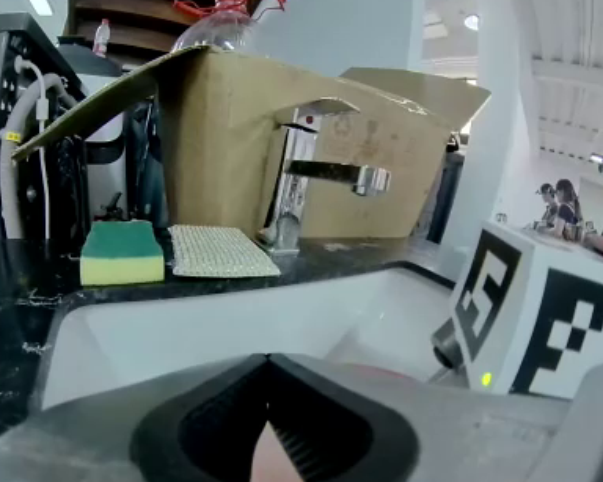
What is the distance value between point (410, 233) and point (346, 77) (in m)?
0.655

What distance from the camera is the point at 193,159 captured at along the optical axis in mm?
283

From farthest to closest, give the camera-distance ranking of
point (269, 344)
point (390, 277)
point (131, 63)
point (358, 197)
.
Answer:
point (131, 63) → point (358, 197) → point (390, 277) → point (269, 344)

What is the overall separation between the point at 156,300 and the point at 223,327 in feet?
0.232

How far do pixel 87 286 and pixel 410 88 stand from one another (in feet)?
2.866

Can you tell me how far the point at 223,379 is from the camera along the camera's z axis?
0.077 meters

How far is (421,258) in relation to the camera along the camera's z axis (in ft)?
1.400

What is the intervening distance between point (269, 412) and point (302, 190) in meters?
0.221

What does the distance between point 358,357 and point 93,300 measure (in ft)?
1.143

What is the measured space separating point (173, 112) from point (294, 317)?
0.335 m

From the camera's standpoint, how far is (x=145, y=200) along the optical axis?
1.108 m

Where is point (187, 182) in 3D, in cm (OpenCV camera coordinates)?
(-16.1, -8.4, 30.7)

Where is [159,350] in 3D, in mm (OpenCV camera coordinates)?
(-121, 99, 173)

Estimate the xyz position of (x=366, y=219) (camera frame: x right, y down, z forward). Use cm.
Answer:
(12.6, -4.2, 45.9)

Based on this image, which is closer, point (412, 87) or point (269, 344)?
point (269, 344)

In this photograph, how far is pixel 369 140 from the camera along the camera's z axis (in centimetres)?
36.2

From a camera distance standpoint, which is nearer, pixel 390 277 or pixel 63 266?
pixel 63 266

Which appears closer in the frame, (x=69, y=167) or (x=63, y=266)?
(x=63, y=266)

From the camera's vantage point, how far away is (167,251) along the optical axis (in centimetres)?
20.3

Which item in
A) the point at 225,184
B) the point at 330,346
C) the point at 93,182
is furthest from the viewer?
the point at 93,182

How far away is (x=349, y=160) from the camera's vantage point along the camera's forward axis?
14.25 inches

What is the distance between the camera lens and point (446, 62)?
3.351m

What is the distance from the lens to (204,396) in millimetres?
64
